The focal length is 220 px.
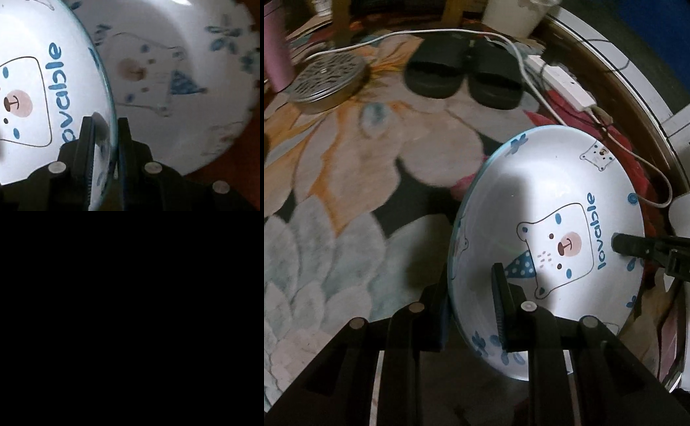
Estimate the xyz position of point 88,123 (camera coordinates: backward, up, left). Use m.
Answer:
(-0.113, -0.009, 0.021)

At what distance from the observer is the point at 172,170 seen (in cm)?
8.2

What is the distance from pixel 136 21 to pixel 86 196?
0.154 metres

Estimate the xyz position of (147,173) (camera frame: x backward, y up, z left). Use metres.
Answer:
(-0.080, -0.025, -0.007)

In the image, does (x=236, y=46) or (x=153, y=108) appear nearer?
(x=236, y=46)

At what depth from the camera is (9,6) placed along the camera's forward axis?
0.122 metres

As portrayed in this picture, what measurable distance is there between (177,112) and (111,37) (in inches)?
3.47

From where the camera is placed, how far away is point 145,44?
18.6 centimetres

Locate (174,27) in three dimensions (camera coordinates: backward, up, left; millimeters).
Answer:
(-175, 64, -38)

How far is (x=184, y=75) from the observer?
0.182 meters

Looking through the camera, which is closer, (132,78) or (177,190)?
(177,190)

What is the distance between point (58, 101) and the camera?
0.441 feet

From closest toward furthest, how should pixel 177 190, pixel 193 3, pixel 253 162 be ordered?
pixel 177 190 → pixel 193 3 → pixel 253 162

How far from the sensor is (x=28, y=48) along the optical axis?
13.3 cm

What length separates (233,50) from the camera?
0.511ft

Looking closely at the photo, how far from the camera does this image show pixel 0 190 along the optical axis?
0.065 meters

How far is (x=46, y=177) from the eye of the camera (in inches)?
2.88

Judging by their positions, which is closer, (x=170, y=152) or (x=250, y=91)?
(x=250, y=91)

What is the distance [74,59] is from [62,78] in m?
0.015

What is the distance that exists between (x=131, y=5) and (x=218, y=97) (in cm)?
10.7

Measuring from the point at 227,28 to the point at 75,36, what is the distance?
0.386 feet

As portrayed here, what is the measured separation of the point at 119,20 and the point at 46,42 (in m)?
0.080

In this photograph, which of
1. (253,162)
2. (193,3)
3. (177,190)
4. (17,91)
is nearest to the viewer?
(177,190)
